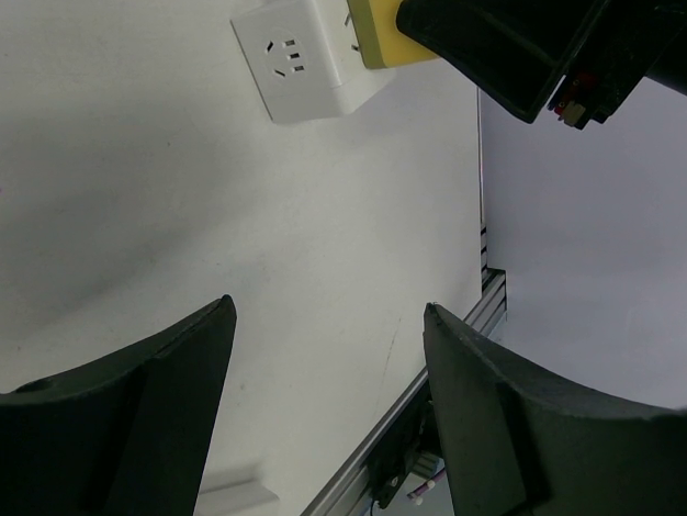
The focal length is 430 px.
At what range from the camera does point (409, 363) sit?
449 mm

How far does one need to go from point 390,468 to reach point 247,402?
0.745ft

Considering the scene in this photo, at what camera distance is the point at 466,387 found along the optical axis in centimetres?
9.6

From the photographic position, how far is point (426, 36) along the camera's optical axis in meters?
0.20

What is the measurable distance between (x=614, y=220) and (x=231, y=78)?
1.677 ft

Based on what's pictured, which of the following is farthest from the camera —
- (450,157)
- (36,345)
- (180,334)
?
(450,157)

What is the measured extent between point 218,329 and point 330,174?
0.20 meters

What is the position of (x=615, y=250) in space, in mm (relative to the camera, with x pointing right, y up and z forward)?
(354, 9, 554)

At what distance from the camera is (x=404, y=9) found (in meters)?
0.20

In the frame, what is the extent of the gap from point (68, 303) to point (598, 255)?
1.974 ft

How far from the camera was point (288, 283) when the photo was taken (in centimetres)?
28.8

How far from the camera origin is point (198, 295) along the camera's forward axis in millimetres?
233

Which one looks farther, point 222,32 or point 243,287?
point 243,287

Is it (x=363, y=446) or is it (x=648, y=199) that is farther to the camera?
(x=648, y=199)

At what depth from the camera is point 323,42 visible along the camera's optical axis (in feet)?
0.67

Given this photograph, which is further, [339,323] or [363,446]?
[363,446]

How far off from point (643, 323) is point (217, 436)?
0.57 metres

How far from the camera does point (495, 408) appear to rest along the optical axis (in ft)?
0.26

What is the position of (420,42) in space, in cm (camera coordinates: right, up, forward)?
(3.7, 10.2, 20.3)

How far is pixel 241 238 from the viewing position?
25.2 centimetres

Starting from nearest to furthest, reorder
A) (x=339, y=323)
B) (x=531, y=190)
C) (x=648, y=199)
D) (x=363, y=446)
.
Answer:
1. (x=339, y=323)
2. (x=363, y=446)
3. (x=648, y=199)
4. (x=531, y=190)

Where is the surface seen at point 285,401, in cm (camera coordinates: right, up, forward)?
(-4.0, -10.1, 30.1)

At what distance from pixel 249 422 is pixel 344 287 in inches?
4.77
